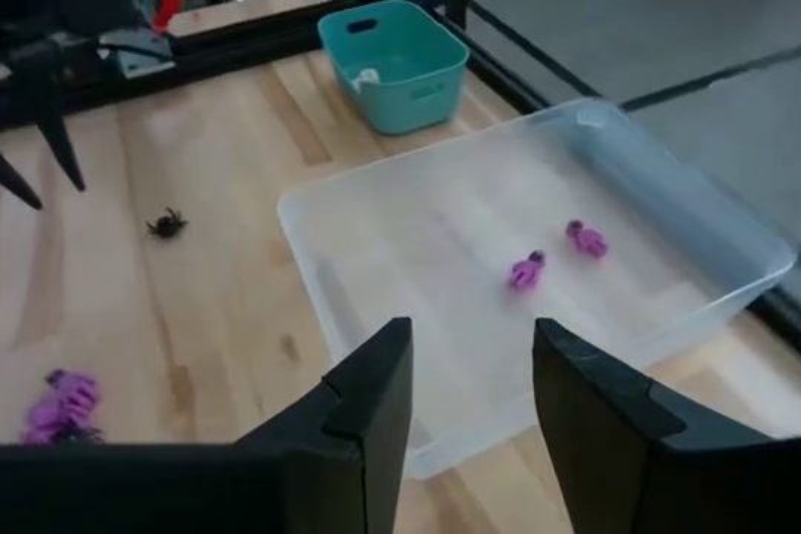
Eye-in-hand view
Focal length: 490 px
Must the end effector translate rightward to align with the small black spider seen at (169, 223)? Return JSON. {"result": false}
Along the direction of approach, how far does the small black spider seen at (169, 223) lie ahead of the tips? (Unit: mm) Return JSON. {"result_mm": 266}
